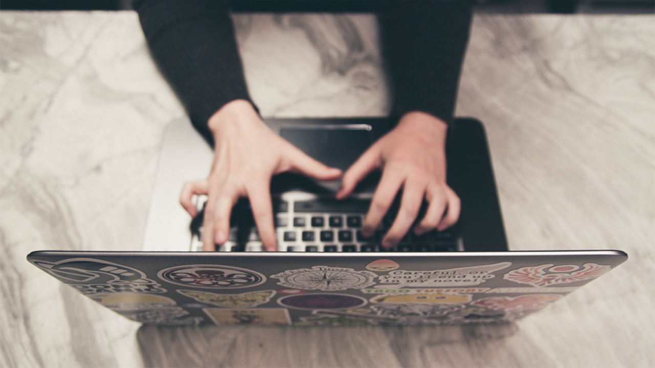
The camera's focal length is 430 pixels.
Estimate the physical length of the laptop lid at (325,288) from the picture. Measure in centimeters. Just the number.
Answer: 35.6
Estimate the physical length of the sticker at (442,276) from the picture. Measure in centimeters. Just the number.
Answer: 8.0
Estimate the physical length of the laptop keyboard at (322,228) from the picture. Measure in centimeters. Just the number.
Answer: 23.5
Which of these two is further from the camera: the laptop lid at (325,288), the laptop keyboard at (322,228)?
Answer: laptop keyboard
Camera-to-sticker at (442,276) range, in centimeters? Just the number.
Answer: 25.4
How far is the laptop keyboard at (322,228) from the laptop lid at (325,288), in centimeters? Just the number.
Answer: 11.3
